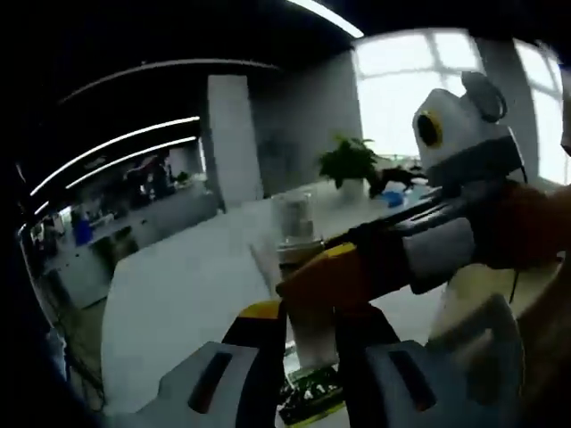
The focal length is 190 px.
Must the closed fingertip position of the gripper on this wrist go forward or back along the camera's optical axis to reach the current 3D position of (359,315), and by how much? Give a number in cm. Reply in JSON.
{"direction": "back", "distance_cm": 4.0}

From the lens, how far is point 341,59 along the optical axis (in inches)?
73.89

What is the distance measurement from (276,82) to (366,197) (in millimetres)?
2945

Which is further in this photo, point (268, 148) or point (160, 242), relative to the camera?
point (268, 148)

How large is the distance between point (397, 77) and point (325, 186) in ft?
5.717

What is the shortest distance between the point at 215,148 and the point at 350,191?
2.194 meters

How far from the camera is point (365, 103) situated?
6.641 ft

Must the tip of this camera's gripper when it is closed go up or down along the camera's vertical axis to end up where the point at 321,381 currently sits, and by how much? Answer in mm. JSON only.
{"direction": "down", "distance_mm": 204}

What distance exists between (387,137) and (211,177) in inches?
103.49

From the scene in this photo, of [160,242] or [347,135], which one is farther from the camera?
[347,135]

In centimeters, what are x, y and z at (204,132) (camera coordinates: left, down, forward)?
(153.8, -133.7, 239.0)

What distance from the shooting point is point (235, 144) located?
2.545m

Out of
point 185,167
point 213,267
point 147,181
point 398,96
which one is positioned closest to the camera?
point 213,267

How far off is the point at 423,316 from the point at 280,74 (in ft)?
11.816

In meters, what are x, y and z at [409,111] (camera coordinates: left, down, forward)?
(-1.224, -1.264, 1.714)

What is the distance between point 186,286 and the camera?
480 mm

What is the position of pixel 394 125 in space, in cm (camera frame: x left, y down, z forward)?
(-109.1, -114.3, 190.7)

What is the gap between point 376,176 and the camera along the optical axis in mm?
993

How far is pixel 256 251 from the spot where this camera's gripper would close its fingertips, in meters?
0.207

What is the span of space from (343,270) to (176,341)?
0.448 metres

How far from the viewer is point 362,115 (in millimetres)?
2116

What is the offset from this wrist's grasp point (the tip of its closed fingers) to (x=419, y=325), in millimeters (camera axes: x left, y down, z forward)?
(-225, 156, 150)

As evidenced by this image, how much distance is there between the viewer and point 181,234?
35.64 inches

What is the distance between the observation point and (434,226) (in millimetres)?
72

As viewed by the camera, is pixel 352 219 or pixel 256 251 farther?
pixel 352 219

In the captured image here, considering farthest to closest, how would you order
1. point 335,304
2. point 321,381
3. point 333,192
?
point 333,192 → point 321,381 → point 335,304

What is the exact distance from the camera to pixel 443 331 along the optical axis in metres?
0.238
